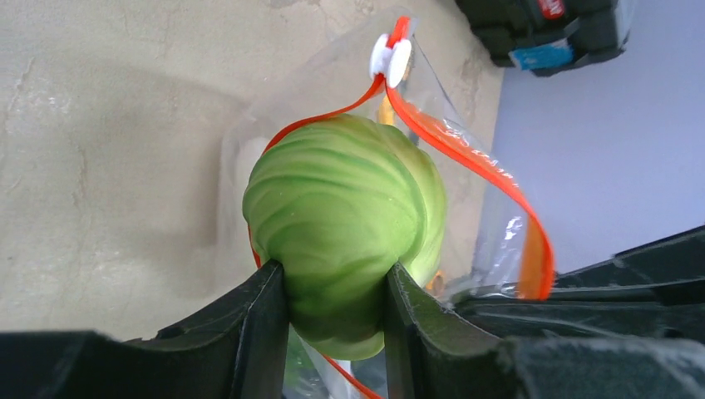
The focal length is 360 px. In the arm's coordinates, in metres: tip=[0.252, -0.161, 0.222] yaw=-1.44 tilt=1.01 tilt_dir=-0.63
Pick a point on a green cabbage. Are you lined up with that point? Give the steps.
Green cabbage: at (342, 216)
Spot straight below the gripper: (151, 197)
Offset right in the picture: about -0.015 m (measured in the arm's xy plane; from this camera angle, the point appears right of the landing spot)
Offset up in the picture: about 0.024 m (measured in the arm's xy plane; from this camera angle, the point appears below the landing spot)
Picture right, in the arm's axes = (cos(yaw), sin(yaw)) = (cos(-1.44), sin(-1.44)) = (0.130, -0.991)
Picture up, in the arm's axes = (-sin(yaw), cos(yaw)) = (0.991, 0.130)
Move = offset right * picture right + offset up * picture up = -0.015 * (0.130, -0.991) + 0.024 * (0.991, 0.130) = (0.022, 0.018) m
Target = tip + move = (0.252, -0.161) + (0.022, 0.018) = (0.274, -0.143) m
Distance to move = sqrt(0.022^2 + 0.018^2) = 0.028 m
Lined up (within 0.02 m)? 0.028 >= 0.02, so no
